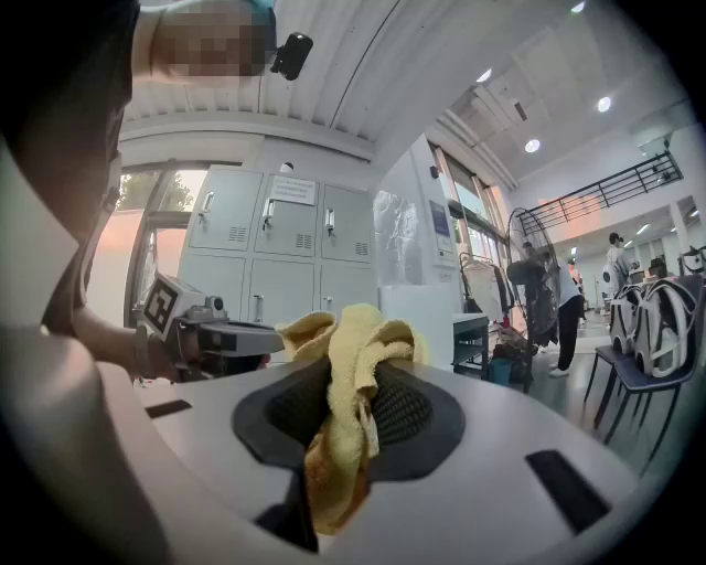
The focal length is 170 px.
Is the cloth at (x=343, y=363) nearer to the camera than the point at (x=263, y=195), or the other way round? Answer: The cloth at (x=343, y=363)
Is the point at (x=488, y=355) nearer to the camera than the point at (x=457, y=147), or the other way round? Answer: The point at (x=488, y=355)
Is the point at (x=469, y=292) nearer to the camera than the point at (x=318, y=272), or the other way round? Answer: The point at (x=318, y=272)
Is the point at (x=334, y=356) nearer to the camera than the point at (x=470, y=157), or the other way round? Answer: The point at (x=334, y=356)
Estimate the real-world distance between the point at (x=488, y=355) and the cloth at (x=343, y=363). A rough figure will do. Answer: Roughly 183 cm
